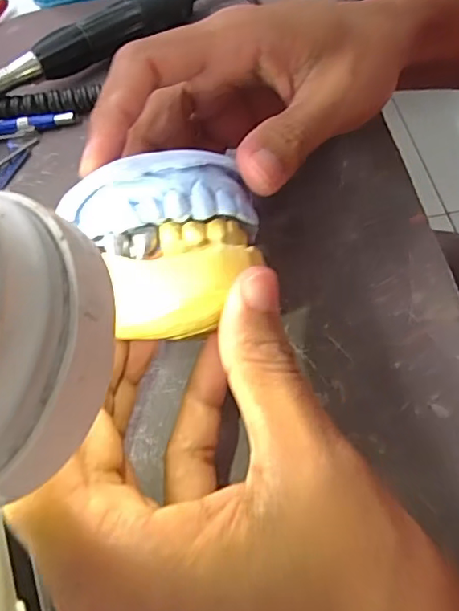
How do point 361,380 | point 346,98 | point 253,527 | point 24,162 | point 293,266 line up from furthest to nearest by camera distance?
point 24,162 → point 293,266 → point 361,380 → point 346,98 → point 253,527

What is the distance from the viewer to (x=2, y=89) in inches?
11.69

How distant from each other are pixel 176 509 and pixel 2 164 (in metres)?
0.229

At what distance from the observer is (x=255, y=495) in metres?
0.141

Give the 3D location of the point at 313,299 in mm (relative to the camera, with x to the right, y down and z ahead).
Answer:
(34, -5, 233)

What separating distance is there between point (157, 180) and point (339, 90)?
0.260ft

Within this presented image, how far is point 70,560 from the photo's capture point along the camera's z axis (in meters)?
0.126

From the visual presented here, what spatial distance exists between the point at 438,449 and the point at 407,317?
4.8cm

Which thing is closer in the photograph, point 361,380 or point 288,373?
point 288,373

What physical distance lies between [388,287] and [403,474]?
0.227ft

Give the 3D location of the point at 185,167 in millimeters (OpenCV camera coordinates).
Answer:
(-14, -44, 166)

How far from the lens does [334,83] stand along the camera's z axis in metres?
0.192

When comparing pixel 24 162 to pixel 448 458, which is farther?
pixel 24 162

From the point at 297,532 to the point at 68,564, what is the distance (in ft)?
0.159

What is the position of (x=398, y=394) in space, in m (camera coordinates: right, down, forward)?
(0.060, 0.029, 0.212)

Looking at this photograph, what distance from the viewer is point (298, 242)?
0.247 metres

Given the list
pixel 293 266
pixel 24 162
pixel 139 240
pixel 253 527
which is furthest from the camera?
pixel 24 162

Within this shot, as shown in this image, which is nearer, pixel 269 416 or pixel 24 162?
pixel 269 416

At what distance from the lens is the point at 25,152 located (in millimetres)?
295

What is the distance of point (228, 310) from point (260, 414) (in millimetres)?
28

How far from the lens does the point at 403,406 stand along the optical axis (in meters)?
0.210

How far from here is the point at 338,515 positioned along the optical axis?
134 mm

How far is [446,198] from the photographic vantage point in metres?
1.125
